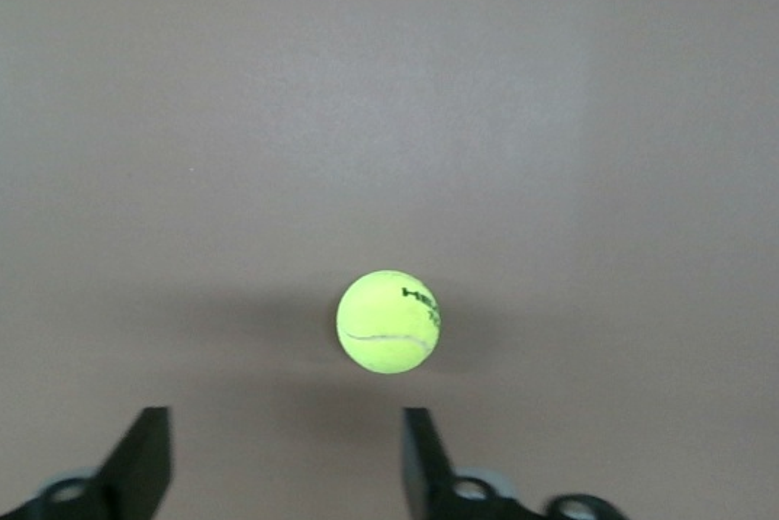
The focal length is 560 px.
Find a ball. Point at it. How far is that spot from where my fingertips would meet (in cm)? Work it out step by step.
Where the fingertips would meet: at (285, 429), depth ≈ 16.4 cm
Ball: at (388, 321), depth ≈ 33.8 cm
Ahead = object depth − fingertip depth = 33.8 − 16.4 = 17.4 cm
Right of the fingertips ≈ 5.1 cm
Down from the fingertips ≈ 0.1 cm
Straight-line distance = √(ahead² + right² + down²) = √(17.4² + 5.1² + 0.1²) = 18.1 cm
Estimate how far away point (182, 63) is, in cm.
39.9
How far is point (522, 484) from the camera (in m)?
0.391
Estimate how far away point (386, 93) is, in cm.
38.9
